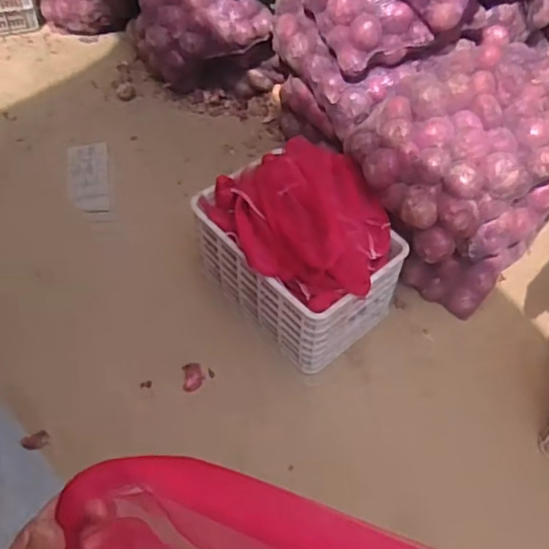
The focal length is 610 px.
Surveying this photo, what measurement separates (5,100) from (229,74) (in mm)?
787

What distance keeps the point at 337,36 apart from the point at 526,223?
70.4cm

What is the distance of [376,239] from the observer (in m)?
1.544

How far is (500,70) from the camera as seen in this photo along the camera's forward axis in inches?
60.89

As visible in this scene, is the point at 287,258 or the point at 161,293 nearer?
the point at 287,258

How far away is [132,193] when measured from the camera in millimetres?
2012

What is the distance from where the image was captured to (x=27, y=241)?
1901mm

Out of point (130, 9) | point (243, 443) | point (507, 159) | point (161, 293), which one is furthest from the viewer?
point (130, 9)

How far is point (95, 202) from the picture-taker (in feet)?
6.584

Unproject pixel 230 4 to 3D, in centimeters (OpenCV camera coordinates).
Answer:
(-14.0, -86.2, 198.8)

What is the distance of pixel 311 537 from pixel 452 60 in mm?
1445

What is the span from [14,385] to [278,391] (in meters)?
0.673

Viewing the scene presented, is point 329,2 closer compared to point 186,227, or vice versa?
point 329,2

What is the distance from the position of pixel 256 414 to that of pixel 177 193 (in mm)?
803

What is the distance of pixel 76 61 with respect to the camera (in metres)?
2.304

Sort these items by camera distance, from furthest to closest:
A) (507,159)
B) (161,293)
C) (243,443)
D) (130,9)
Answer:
(130,9) > (161,293) > (243,443) > (507,159)

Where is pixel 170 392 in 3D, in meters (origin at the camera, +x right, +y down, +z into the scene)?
(-0.274, 0.311, 1.614)

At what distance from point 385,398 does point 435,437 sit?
0.540ft

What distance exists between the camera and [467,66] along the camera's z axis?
1.560m

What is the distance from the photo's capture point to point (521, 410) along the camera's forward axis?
1567 mm

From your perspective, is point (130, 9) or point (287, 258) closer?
point (287, 258)

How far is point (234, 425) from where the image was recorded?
62.43 inches

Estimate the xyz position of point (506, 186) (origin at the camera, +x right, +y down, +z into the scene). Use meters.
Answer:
(0.554, -0.209, 1.436)
